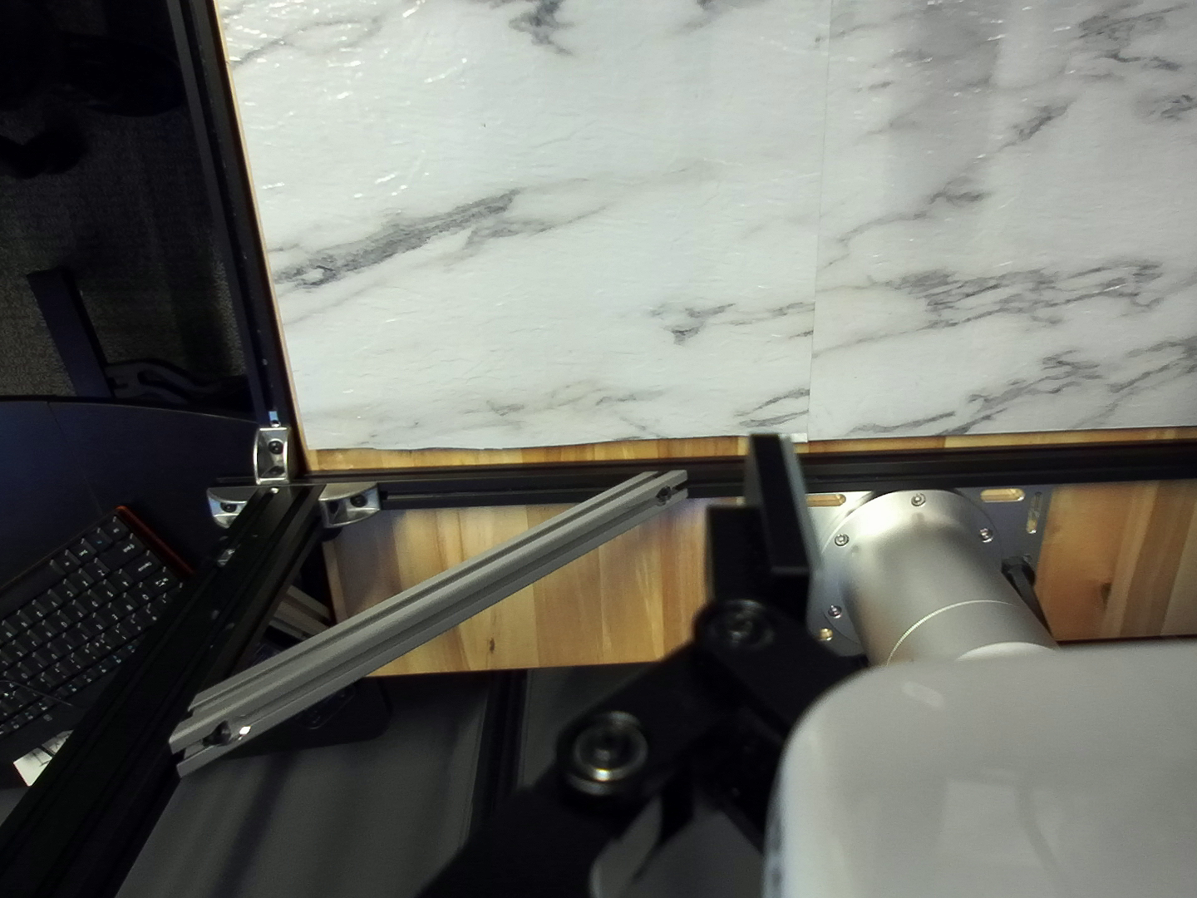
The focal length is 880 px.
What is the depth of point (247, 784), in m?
0.947
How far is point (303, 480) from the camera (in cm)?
52.9
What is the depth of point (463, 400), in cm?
52.2
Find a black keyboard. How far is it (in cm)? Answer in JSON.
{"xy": [11, 672], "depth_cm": 78.5}
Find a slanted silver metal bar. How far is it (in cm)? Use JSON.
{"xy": [327, 662], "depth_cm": 38.2}
